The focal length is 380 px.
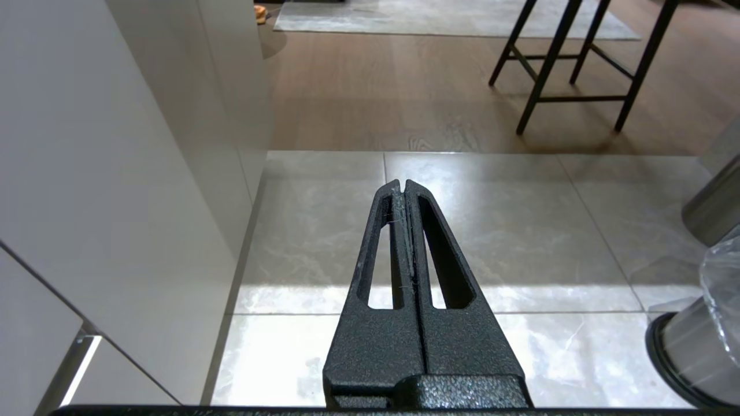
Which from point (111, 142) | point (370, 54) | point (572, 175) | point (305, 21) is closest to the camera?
point (111, 142)

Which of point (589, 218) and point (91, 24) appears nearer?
point (91, 24)

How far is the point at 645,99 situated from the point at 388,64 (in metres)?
1.178

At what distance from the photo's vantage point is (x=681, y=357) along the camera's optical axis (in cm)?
78.8

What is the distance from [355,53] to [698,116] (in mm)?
1547

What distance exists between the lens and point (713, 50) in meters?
2.058

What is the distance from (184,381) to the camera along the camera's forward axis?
0.599 metres

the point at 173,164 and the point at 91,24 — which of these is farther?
the point at 173,164

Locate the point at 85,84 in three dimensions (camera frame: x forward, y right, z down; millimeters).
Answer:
(359, -275, -128)

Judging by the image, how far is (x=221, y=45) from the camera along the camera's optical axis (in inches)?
28.06

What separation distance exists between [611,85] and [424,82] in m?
0.890

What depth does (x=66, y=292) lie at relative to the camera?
0.349 m

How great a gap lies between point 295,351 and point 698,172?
1476 mm

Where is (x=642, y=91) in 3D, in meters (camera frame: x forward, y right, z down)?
(1.708, 1.251, -0.575)

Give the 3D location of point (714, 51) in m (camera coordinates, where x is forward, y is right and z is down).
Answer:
(2.046, 1.895, -0.908)

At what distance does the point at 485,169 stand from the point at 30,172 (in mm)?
1183

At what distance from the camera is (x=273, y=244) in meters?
1.021

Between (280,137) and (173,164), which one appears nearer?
(173,164)

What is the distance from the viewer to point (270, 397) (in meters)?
0.753

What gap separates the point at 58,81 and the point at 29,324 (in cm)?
21.0

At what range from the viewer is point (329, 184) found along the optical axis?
3.907ft

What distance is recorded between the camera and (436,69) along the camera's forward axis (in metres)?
1.791

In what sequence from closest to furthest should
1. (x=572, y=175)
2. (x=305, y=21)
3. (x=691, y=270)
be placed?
(x=691, y=270)
(x=572, y=175)
(x=305, y=21)
